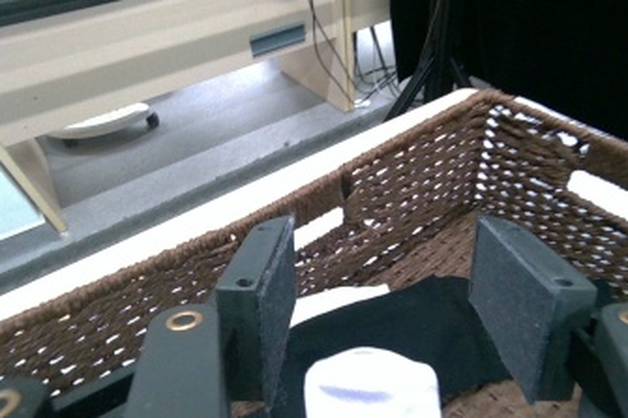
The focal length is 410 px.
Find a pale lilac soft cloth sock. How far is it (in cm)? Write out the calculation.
Location: (372, 402)
Opposite edges: (306, 398), (437, 398)
Size in pixels = 437 - 306 = 131 px
Physical size: about 7.9 cm
Distance = focal length * physical size / size in pixels = 410 * 7.9 / 131 = 24.7 cm
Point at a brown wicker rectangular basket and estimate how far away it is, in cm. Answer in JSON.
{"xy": [486, 162], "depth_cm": 35.7}
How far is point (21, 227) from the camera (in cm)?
127.3
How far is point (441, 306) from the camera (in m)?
0.287
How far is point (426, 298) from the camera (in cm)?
29.0
